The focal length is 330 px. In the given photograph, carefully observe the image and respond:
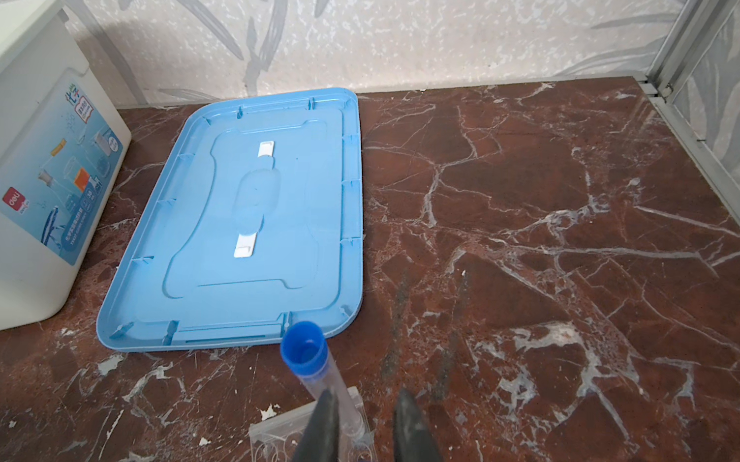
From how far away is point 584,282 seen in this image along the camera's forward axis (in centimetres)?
29.4

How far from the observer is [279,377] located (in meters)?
0.275

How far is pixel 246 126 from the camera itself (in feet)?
1.497

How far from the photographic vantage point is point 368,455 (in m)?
0.237

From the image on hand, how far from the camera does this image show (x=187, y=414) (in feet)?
0.873

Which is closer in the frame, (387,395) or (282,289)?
(387,395)

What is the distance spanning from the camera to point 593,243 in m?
0.313

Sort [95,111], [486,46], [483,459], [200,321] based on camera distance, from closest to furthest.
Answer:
1. [483,459]
2. [200,321]
3. [95,111]
4. [486,46]

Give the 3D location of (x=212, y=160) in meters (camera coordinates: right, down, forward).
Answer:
(-0.205, -0.086, 0.422)

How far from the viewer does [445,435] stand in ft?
0.798

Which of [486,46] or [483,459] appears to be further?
[486,46]

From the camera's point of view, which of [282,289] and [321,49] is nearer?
[282,289]

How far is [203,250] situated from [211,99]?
1.060 feet

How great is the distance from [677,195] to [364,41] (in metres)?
0.405

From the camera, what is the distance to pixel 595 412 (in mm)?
243

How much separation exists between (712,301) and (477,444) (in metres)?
0.220

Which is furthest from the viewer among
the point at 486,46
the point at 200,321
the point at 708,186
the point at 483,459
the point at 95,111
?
the point at 486,46

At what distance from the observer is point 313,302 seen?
11.89 inches

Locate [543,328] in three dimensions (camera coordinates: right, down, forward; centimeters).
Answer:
(14.0, 7.3, 27.7)

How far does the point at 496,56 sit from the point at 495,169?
8.00 inches

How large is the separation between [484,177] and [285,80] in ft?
1.136

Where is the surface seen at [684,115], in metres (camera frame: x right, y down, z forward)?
(0.425, -0.147, 0.455)

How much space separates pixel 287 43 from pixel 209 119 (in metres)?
0.155
